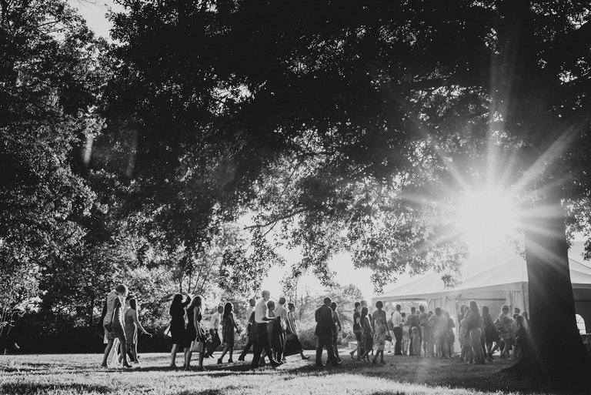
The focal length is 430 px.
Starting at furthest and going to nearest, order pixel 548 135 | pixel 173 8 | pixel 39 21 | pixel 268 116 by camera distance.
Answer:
pixel 39 21 → pixel 173 8 → pixel 268 116 → pixel 548 135

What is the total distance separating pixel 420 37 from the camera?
6.43 meters

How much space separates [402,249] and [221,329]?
21.6 feet

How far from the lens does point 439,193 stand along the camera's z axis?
340 inches

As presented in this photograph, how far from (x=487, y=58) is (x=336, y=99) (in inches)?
81.5

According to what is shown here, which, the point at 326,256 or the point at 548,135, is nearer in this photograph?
the point at 548,135

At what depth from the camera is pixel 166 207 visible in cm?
935

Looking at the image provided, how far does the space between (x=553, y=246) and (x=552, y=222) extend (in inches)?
20.5

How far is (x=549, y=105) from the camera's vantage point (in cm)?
552

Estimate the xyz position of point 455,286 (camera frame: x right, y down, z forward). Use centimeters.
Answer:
(644, 355, 1738)

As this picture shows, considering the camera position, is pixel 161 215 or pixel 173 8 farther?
pixel 161 215

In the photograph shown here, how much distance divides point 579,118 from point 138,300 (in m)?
30.2

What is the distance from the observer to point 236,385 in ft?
24.0

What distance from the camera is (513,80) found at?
5.43m

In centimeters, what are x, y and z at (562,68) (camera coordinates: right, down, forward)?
(397, -191, 643)

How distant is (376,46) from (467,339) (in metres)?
10.5

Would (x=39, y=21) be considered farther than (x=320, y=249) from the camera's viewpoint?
Yes

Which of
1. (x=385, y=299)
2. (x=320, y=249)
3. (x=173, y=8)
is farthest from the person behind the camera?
(x=385, y=299)

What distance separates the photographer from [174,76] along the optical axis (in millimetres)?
7293

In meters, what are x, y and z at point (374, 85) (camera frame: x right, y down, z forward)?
(1.13, -1.59, 6.18)

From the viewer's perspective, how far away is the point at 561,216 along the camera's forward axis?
351 inches

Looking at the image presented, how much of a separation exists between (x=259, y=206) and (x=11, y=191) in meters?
9.43

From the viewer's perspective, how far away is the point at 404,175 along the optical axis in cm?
805
